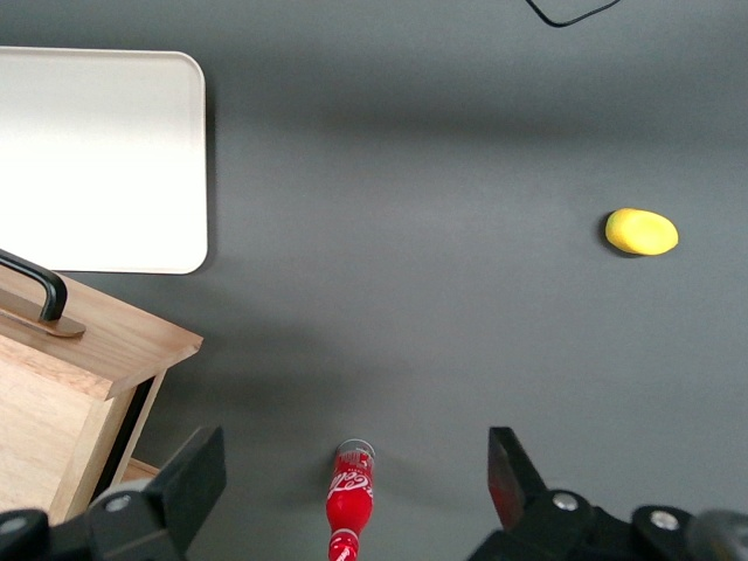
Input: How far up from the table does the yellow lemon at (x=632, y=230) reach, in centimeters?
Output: 5.0 centimeters
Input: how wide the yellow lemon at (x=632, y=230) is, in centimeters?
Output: 5.2 centimeters
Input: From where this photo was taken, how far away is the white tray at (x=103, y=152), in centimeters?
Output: 56.3 centimeters
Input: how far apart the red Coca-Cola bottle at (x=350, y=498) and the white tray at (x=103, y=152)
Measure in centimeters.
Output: 51.6 centimeters
